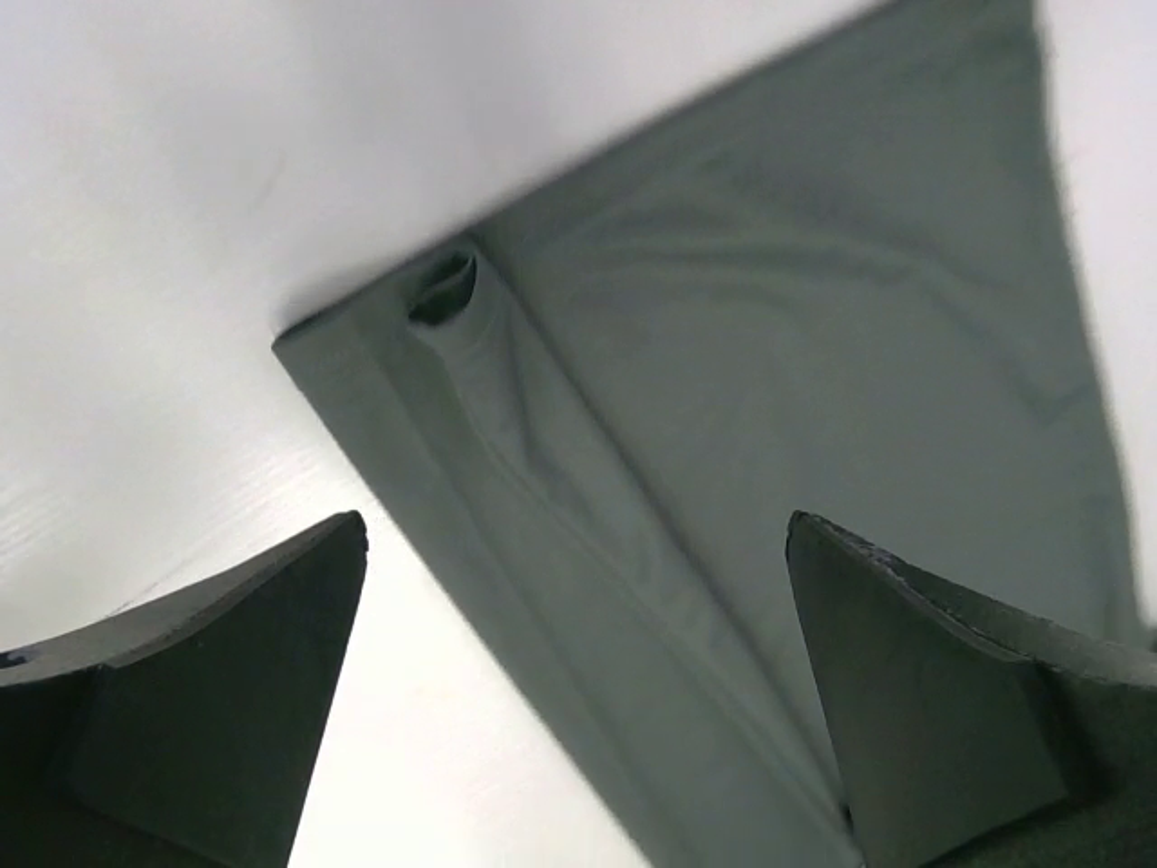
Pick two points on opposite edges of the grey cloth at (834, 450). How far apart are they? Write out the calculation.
Physical size ≈ 29.3 cm
Edge pixels: (489, 643), (1079, 314)
Size in the image = √((1079 - 489)² + (643 - 314)²) = 676 px
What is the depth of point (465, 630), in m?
0.301
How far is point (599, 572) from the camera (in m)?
0.303
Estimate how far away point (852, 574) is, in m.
0.113
